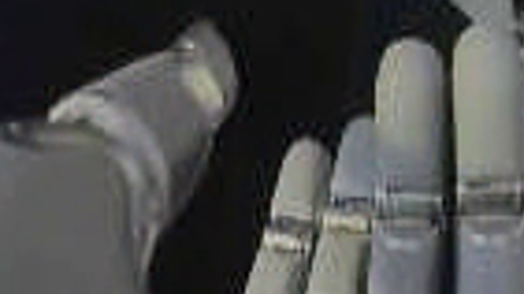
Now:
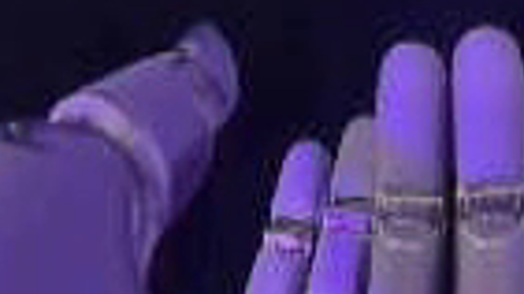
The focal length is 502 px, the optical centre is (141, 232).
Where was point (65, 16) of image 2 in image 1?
[74, 5]
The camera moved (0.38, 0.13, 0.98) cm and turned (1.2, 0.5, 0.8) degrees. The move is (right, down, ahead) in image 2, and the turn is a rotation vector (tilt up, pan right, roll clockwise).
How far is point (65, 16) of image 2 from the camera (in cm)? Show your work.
Match in image 1: (74, 5)
Lens distortion: too large to triangulate
Depth: about 88.5 cm
